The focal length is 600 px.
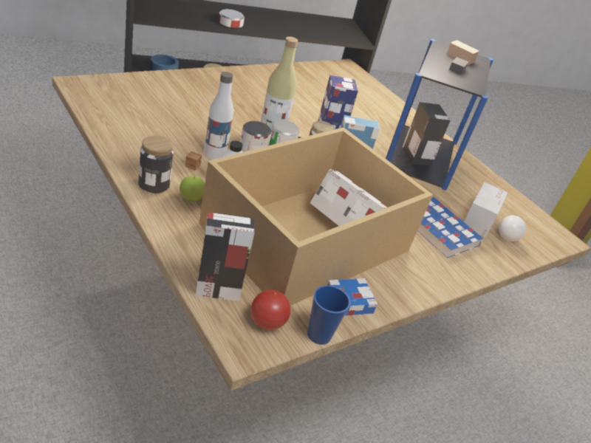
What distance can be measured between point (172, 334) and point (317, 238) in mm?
923

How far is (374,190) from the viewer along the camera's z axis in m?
1.46

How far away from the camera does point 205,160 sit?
1.56m

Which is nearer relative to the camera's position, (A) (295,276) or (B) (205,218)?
(A) (295,276)

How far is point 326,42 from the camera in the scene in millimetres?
2133

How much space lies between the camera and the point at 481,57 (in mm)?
1747

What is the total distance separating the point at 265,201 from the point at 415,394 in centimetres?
87.1

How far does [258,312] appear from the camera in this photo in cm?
111.7

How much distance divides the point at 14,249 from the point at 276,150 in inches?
45.05

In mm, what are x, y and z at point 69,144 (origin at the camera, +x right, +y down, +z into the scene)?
(-957, -327, 2553)

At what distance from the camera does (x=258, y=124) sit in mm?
1540

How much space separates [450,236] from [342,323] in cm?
42.6

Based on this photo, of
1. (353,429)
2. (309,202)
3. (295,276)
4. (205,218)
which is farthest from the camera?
(353,429)

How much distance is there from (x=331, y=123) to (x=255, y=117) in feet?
0.84

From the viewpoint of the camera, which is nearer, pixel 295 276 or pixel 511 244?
pixel 295 276

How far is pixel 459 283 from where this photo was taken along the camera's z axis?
54.66 inches

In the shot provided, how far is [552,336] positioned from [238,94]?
1.46 metres

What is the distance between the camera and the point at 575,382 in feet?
6.86

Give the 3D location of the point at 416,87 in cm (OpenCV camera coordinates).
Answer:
(31.3, -34.8, 156.2)

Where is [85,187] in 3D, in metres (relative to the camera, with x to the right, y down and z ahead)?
(-0.822, -0.134, 2.354)

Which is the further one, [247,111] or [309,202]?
[247,111]

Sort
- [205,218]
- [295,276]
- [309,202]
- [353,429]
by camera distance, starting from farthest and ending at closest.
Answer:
1. [353,429]
2. [309,202]
3. [205,218]
4. [295,276]

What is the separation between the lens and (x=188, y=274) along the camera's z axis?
1.23 m
